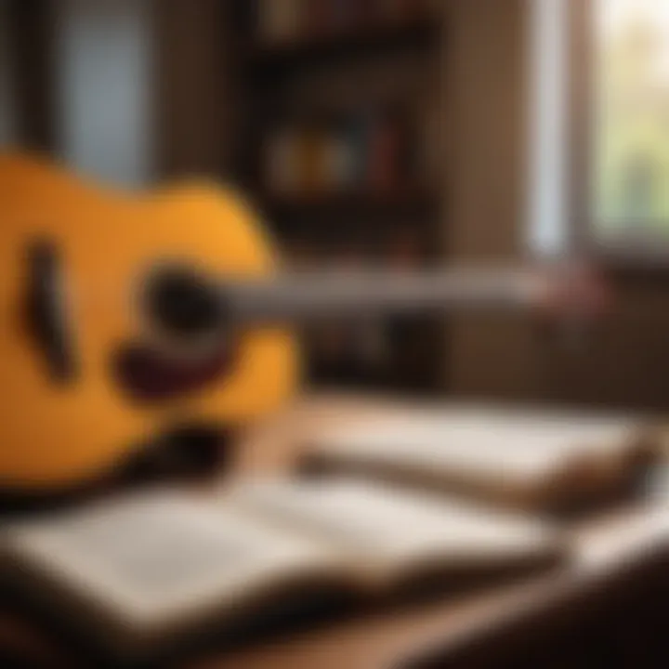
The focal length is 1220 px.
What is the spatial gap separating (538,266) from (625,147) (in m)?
0.73

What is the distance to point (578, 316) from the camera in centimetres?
135

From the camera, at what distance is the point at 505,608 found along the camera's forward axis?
36cm

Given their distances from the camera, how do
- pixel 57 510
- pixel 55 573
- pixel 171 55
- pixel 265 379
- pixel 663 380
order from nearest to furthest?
pixel 55 573, pixel 57 510, pixel 265 379, pixel 663 380, pixel 171 55

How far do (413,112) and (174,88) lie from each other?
1.62 feet

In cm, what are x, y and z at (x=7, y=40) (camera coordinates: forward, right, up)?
(207, -55, 50)

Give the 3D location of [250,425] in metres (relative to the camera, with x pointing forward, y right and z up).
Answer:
(1.00, -0.07, -0.07)

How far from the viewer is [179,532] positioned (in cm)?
61

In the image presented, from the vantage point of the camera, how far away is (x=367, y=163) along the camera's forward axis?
2404 millimetres

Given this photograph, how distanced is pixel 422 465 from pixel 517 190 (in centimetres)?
147

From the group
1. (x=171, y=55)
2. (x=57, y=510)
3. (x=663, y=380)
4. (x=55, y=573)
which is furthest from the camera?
(x=171, y=55)

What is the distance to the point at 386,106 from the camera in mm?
2408

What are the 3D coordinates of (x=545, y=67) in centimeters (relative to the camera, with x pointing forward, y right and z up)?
(219, 38, 48)

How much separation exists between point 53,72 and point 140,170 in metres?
0.31

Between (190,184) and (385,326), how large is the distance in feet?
4.17

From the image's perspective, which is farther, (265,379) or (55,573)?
(265,379)

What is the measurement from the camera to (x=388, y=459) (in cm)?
80

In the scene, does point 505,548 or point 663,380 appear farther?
point 663,380

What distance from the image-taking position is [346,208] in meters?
2.55

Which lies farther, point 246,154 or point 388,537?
point 246,154

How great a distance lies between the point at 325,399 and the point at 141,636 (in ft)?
2.53

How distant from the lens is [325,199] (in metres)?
2.46

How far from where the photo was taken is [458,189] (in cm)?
227
